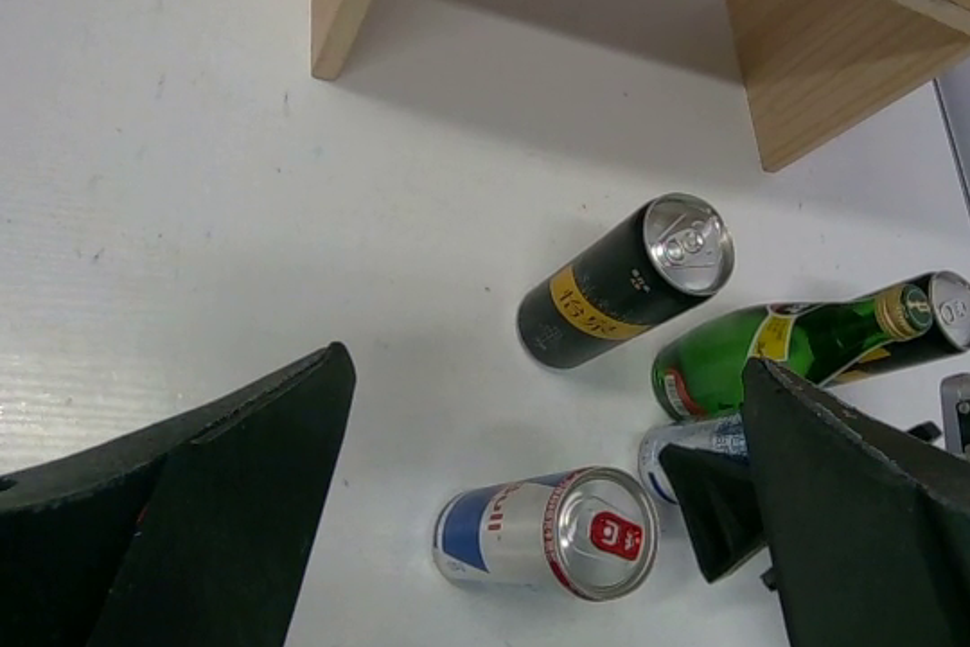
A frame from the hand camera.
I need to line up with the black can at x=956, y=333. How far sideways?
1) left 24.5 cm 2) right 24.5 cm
2) right 24.5 cm
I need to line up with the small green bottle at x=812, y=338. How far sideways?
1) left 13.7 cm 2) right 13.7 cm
2) right 13.7 cm
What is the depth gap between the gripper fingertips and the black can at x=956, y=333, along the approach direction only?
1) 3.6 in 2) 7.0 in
2) 7.0 in
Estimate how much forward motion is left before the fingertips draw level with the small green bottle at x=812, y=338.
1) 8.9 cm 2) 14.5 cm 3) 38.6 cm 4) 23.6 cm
2) 14.5 cm
